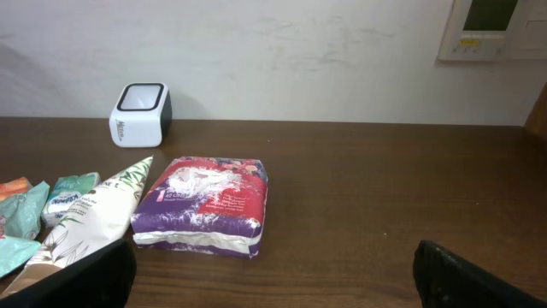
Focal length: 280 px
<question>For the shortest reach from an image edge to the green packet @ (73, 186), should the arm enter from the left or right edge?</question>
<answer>left</answer>
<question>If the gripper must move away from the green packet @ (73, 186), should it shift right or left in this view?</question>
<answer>right</answer>
